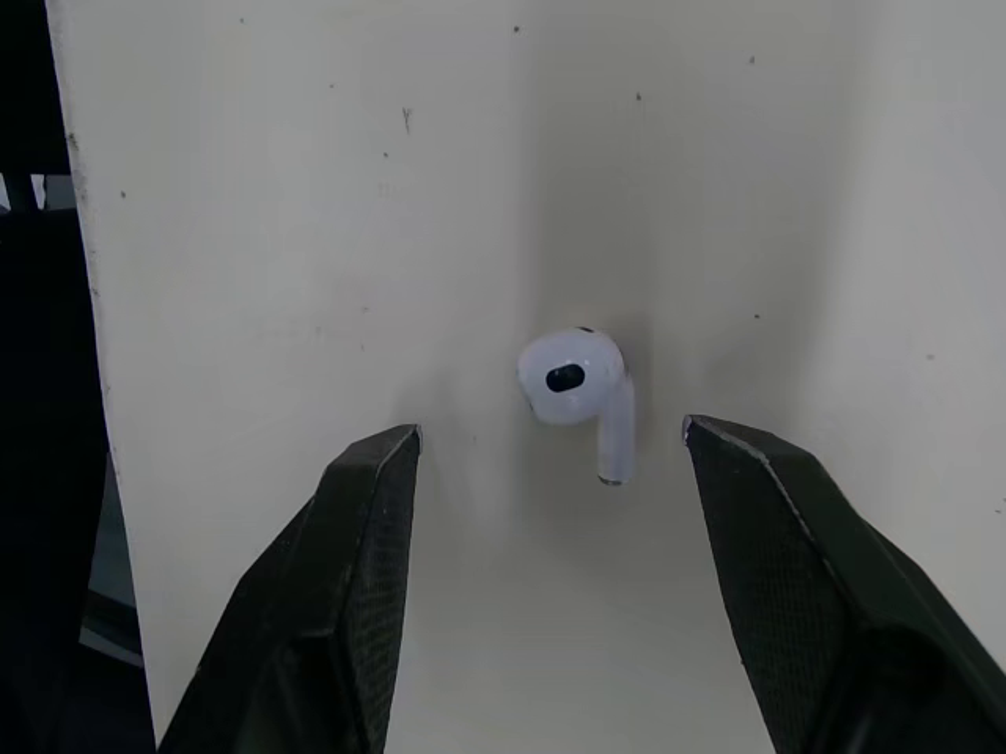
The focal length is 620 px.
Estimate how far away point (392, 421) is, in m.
0.11
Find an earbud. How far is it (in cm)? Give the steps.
Pixel: (574, 380)
Edge pixels: (555, 423), (633, 384)
Span in pixels = sqrt((633 - 555)^2 + (423 - 384)^2) = 87 px
Actual span: about 1.4 cm
Distance = focal length * actual span / span in pixels = 620 * 1.4 / 87 = 10.0 cm
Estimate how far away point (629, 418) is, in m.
0.10
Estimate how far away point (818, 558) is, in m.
0.06
